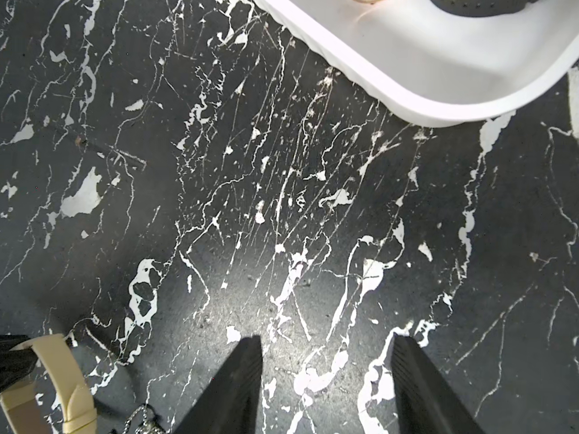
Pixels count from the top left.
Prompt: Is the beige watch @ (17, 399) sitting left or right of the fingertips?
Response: Confirmed: left.

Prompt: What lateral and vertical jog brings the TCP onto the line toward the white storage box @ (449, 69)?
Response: The offset is 72 mm to the right and 61 mm up.

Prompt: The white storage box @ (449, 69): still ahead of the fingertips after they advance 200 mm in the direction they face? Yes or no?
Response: no

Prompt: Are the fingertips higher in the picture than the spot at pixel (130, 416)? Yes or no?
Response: Yes.

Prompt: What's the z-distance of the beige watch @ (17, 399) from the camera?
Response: Looks like 201 mm.

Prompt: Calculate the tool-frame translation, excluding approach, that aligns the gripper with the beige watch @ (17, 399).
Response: The in-plane displacement from the gripper axis to the beige watch @ (17, 399) amounts to 211 mm to the left and 125 mm down.

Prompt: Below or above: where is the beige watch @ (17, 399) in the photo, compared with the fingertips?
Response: In the photo, the beige watch @ (17, 399) is below the fingertips.

